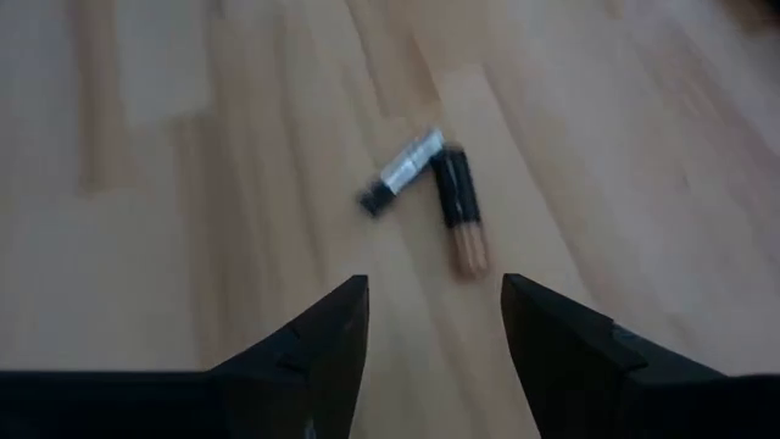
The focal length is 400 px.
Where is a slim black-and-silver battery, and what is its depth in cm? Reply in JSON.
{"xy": [405, 168], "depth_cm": 15.5}
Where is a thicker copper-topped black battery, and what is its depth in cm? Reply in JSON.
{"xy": [447, 162], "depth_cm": 15.5}
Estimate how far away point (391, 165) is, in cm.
16.2
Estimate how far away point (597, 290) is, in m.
0.142
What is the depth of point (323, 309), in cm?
8.3
